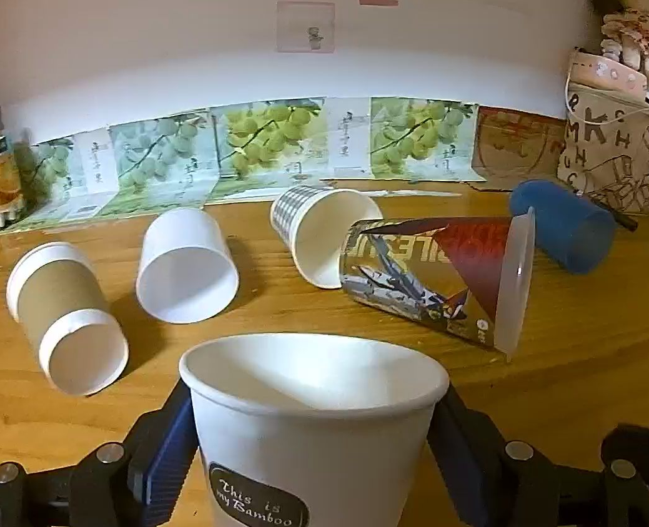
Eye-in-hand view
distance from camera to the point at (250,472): 7.3 centimeters
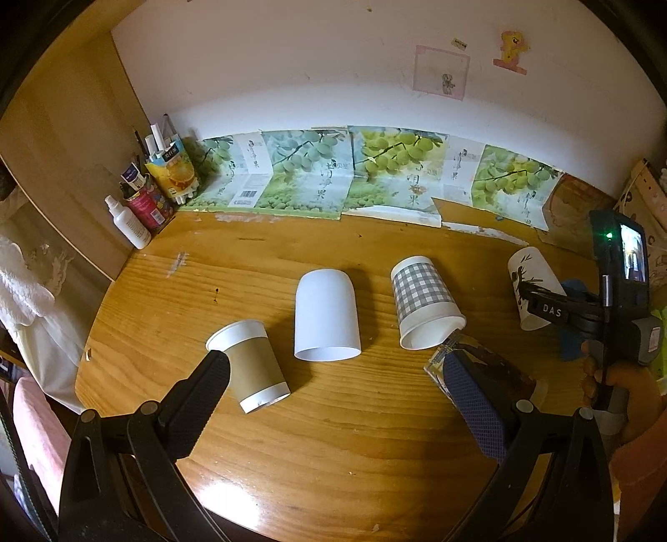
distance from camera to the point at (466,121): 28.1 centimeters
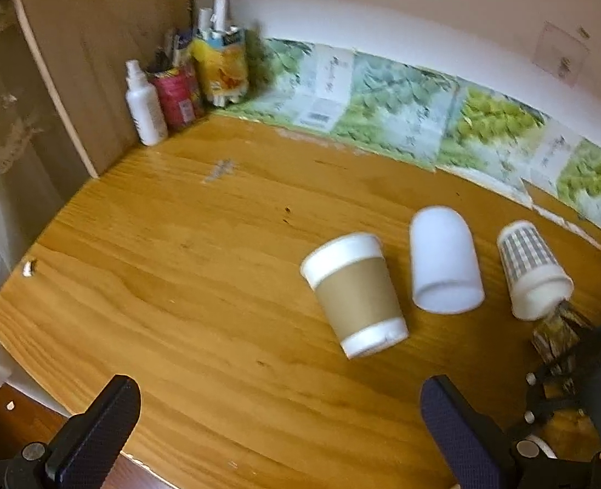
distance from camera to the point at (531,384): 18.3 centimeters
